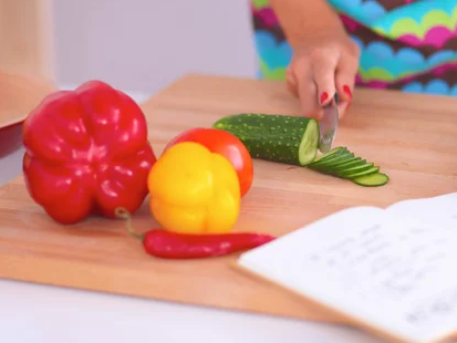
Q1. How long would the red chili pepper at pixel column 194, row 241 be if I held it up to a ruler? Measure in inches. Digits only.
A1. 3.6

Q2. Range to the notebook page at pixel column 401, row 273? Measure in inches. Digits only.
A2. 30.7

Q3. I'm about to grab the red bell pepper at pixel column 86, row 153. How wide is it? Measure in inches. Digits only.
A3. 3.4

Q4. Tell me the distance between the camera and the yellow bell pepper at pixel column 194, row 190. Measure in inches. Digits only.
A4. 33.4

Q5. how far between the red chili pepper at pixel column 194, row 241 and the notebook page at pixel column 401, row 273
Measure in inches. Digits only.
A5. 5.4

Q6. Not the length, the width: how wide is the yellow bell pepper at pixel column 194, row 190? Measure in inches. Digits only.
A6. 2.3

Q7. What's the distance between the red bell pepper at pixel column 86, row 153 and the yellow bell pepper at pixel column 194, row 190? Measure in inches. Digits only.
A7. 3.3

